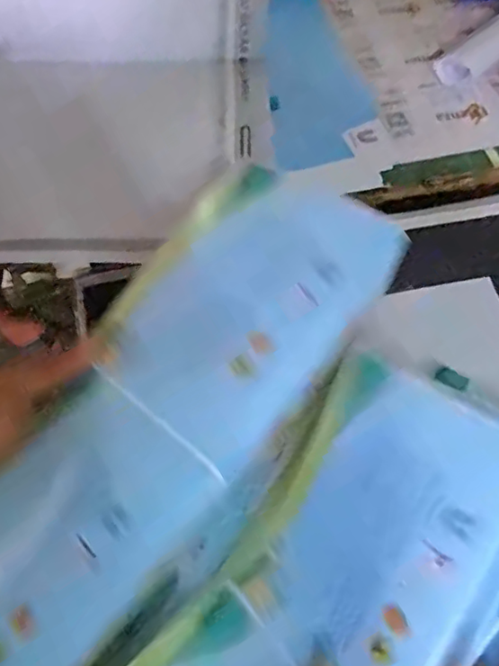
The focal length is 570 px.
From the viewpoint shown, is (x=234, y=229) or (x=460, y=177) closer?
(x=234, y=229)

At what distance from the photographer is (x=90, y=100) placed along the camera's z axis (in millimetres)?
506

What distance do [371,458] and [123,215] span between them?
0.390 metres

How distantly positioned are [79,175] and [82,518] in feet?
1.192

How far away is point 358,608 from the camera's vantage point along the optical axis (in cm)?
29.0

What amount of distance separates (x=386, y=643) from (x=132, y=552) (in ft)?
0.403

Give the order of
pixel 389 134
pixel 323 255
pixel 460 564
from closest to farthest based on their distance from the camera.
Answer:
pixel 460 564 → pixel 323 255 → pixel 389 134

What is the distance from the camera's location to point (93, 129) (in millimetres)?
522

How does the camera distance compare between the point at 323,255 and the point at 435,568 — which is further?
the point at 323,255

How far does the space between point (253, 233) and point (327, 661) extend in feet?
0.692

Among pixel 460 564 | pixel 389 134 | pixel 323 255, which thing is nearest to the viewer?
pixel 460 564

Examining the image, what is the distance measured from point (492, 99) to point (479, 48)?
5.4 cm

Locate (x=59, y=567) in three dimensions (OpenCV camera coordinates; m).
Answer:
(-0.099, 0.118, 0.292)

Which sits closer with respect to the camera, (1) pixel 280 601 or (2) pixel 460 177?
(1) pixel 280 601

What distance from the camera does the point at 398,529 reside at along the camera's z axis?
283 millimetres

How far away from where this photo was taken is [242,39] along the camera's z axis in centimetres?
51.1

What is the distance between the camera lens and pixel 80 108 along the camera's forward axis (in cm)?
50.7

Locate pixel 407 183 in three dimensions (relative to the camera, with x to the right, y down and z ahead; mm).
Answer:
(129, -130, 495)

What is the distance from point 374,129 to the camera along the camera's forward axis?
1.635 feet

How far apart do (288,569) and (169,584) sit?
0.065 metres

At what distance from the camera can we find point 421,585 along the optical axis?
271 mm

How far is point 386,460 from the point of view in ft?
0.963

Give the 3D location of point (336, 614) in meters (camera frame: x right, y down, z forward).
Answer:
(0.038, 0.132, 0.298)
